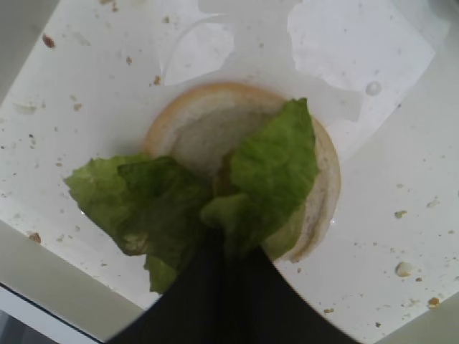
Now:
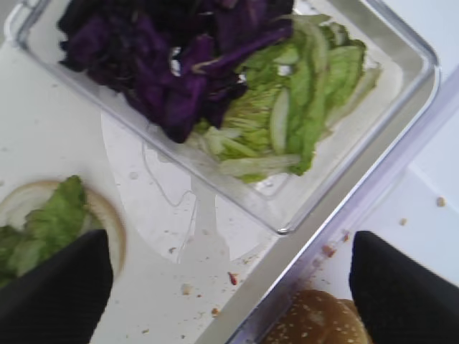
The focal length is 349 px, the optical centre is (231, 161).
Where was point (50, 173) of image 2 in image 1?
[237, 71]
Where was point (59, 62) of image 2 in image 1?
out of view
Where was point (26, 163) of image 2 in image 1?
[202, 51]
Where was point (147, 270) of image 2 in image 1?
[350, 236]
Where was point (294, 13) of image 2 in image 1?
out of view
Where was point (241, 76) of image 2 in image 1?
out of view
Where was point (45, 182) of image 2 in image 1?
[230, 86]
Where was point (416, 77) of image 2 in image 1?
out of view
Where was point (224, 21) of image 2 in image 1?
out of view
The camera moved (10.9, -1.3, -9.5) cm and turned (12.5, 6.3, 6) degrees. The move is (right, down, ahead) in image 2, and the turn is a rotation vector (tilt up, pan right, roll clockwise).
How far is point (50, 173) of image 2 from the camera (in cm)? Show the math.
Same point in image 1: (237, 71)
Lens distortion: small
Corrected for the turn = (237, 71) rotated by (-12.5, -6.3, -6) degrees = (194, 151)
Shift in x = 194 - 50 = 144 px
Pixels from centre = 194 - 231 = -37 px
Depth = (focal length * move right - pixels from centre * move ahead) / shift = (349 * 10.9 - (-37) * (-9.5)) / 144 = (3804.1 - 351.5) / 144 = 3452.6 / 144 = 24.0 cm
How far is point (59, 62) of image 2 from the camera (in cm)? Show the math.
Same point in image 1: out of view, so can't triangulate
Estimated depth ≈ 19.7 cm
